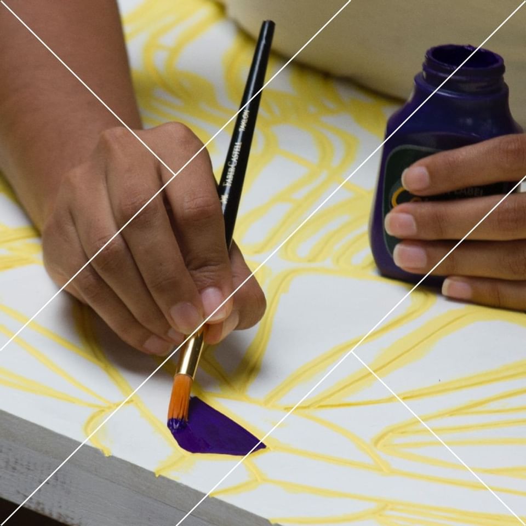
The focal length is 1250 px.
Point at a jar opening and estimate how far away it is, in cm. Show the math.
Position in the image: (462, 55)
Edges: (429, 53), (501, 60)
Size in pixels = sqrt((501 - 429)^2 + (60 - 53)^2) = 72 px
Physical size: about 3.2 cm
Distance = focal length * physical size / size in pixels = 1250 * 3.2 / 72 = 55.6 cm
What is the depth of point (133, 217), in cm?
51.6
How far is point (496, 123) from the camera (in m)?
0.562
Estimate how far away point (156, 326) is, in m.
0.525
